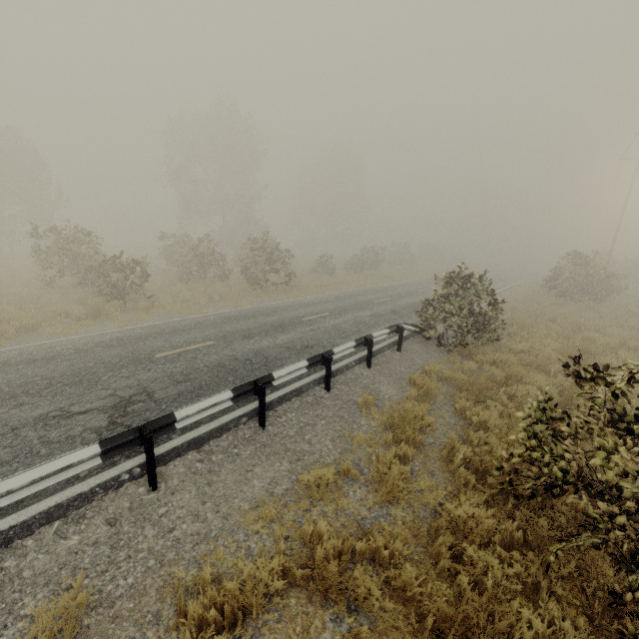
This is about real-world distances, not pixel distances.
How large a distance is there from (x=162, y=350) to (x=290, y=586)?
7.12 metres

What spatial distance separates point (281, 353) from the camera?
363 inches

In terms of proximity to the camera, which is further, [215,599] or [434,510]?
[434,510]

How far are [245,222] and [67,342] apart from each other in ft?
103

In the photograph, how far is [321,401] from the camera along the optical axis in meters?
7.13

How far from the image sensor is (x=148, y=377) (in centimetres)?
726

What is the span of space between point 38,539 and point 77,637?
4.56 ft

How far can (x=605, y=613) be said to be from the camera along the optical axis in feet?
10.5

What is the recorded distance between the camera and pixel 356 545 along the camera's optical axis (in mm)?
3559

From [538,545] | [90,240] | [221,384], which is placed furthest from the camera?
[90,240]

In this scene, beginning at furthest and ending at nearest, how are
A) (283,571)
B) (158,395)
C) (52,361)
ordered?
(52,361) > (158,395) > (283,571)

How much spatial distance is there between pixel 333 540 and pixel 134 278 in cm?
1494

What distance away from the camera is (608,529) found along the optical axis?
2.89 m

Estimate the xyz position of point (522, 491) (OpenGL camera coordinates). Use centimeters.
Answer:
(284, -240, -446)

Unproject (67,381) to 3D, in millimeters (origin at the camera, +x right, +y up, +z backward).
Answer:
(-5416, -1340, -6863)

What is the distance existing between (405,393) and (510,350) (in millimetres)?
5949

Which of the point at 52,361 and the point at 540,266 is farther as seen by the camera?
the point at 540,266

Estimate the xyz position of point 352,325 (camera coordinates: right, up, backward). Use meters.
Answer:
(1.31, -0.25, -12.50)

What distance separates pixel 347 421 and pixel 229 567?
11.1 feet

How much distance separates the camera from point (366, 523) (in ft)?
13.6

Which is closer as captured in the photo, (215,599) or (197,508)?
(215,599)

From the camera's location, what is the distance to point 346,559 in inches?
133
